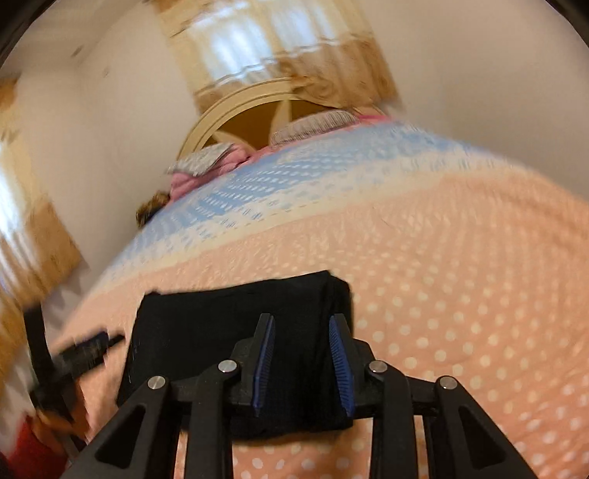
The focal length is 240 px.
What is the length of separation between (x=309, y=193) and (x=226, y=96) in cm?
160.1

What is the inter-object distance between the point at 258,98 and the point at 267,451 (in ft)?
6.42

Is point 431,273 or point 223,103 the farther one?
point 223,103

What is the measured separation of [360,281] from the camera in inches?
9.26

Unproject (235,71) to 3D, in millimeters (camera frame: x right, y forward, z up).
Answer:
(-471, 1535, 1363)

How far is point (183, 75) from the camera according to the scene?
59.34 inches

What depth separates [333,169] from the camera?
0.64m

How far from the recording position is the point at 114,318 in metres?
0.42

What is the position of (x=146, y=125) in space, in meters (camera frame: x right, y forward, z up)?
(-1.356, 1.720, 1.086)

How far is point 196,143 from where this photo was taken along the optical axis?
1.79 metres

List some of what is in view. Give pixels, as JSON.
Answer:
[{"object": "pants", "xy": [204, 325]}]

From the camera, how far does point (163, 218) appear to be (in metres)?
1.10

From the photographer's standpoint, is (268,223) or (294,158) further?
(294,158)

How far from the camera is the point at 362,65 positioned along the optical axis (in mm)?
1419

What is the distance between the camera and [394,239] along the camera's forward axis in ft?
0.89

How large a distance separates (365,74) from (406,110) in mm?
441

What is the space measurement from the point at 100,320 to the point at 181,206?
77.9cm
